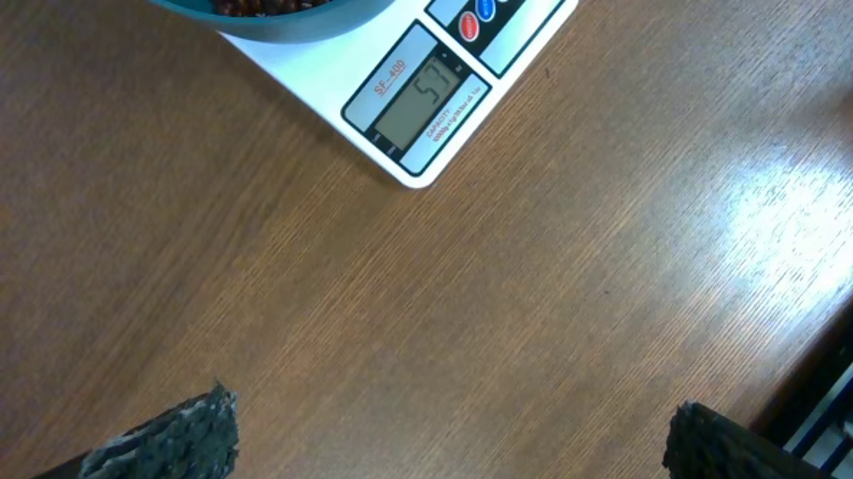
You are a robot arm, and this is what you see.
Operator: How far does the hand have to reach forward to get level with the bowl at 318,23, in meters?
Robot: roughly 0.152 m
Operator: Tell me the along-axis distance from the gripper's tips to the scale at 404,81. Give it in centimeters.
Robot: roughly 20.3 cm
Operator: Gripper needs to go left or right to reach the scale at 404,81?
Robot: left
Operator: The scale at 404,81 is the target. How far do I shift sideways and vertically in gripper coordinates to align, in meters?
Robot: left by 0.031 m, up by 0.047 m
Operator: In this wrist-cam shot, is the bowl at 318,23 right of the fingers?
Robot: no
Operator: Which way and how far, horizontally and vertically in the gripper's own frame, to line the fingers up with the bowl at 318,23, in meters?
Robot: left by 0.061 m, up by 0.075 m
